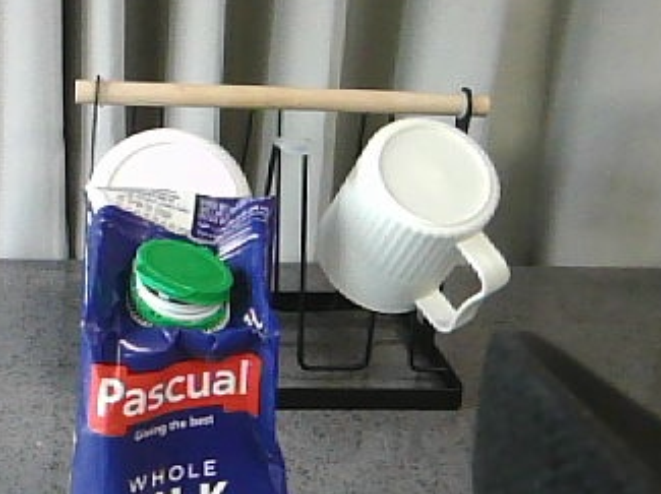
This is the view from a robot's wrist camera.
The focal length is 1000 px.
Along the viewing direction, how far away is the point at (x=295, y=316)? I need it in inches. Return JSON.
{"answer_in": 27.4}
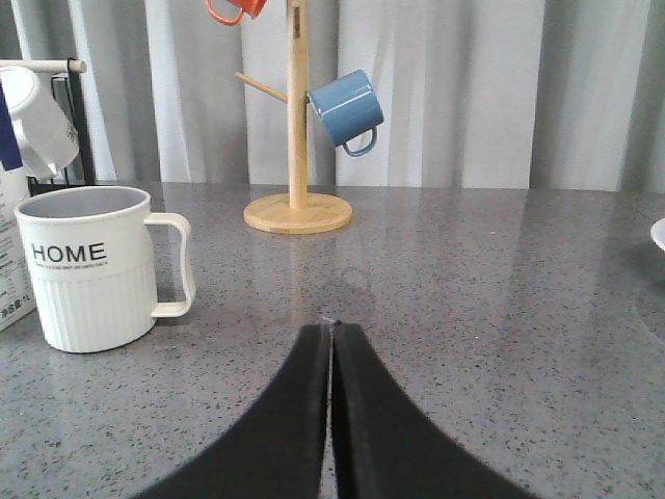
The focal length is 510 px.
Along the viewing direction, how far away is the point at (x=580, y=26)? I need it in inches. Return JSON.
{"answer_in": 26.5}
